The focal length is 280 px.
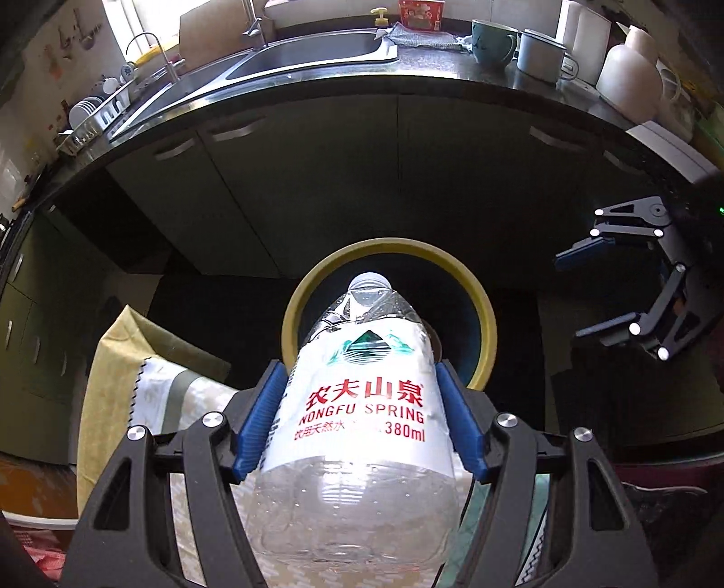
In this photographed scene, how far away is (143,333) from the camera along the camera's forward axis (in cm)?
30.6

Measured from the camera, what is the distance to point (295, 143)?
461mm

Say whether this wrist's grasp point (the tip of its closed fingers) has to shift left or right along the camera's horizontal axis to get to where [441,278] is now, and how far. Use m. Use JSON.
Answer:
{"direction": "right", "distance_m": 0.102}

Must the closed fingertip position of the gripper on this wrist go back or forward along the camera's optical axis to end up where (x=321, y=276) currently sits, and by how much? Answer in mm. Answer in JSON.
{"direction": "forward", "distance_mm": 195}

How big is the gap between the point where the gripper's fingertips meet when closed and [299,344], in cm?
18.4

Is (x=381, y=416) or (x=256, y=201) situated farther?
(x=256, y=201)

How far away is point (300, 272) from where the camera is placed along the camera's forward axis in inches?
37.83

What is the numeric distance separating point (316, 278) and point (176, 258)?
952 millimetres

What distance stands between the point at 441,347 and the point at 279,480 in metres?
0.372

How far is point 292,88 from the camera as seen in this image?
1.144 feet

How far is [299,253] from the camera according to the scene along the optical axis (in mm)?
840

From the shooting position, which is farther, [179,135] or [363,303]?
[179,135]

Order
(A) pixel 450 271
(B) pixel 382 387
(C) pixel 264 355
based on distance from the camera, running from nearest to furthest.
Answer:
1. (B) pixel 382 387
2. (A) pixel 450 271
3. (C) pixel 264 355

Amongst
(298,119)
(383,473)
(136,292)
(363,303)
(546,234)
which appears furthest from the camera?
(136,292)

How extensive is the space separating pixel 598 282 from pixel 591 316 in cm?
21.0

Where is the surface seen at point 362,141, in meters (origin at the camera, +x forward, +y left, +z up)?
(0.448, -0.006, 0.279)

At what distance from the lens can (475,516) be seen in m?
0.158

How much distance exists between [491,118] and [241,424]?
50.8cm

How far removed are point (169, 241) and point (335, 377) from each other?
1036 millimetres

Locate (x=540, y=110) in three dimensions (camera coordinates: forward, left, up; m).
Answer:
(0.306, -0.297, 0.305)

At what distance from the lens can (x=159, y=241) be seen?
33.15 inches

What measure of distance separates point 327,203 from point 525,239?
1.674 ft

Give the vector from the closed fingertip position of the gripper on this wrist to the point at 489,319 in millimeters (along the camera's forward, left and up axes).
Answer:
(145, -140, 10)

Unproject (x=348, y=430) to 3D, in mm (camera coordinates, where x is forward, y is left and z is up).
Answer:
(71, 3, -37)

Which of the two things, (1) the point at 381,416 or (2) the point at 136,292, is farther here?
(2) the point at 136,292

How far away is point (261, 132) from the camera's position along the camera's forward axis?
17.17 inches

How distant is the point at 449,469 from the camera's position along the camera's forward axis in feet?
0.222
